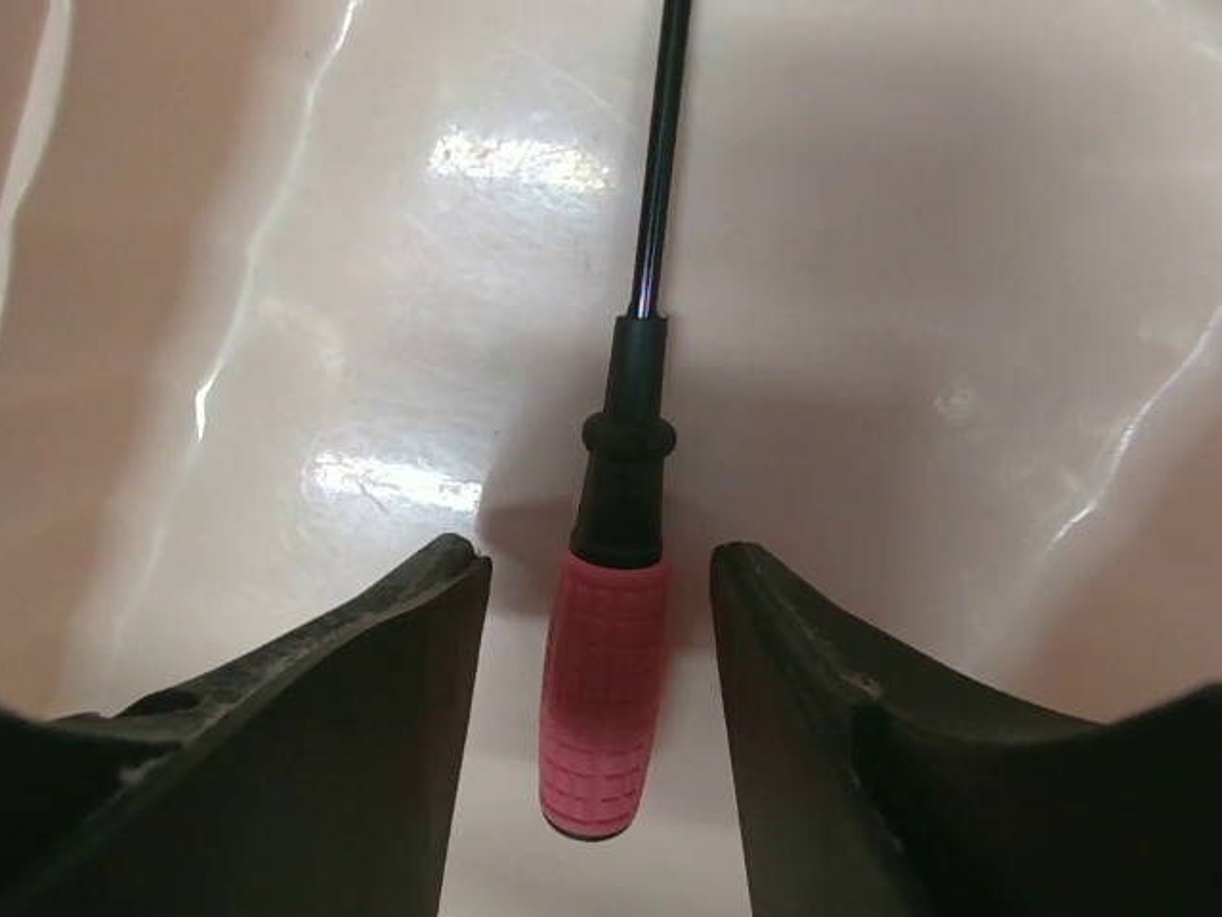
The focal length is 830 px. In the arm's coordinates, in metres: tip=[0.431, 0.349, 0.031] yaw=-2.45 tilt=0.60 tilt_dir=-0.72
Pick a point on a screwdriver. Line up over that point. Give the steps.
Screwdriver: pixel (608, 621)
Going straight down, the gripper lands at: (596, 556)
Gap right in the image ≈ 0.003 m
Gap up in the image ≈ -0.007 m
Image right, in the arm's axes = (cos(yaw), sin(yaw)) = (cos(-2.45), sin(-2.45)) = (-0.770, -0.638)
Image up, in the arm's axes = (-sin(yaw), cos(yaw)) = (0.638, -0.770)
Move = gap right · image right + gap up · image up = 0.003 · (-0.770, -0.638) + (-0.007) · (0.638, -0.770) = (-0.007, 0.003) m
New position = tip + move = (0.431, 0.349) + (-0.007, 0.003) = (0.424, 0.352) m
Length of the move = √((-0.007)² + 0.003²) = 0.008 m
Lined up to begin with (within 0.02 m)? 0.008 < 0.02, so yes
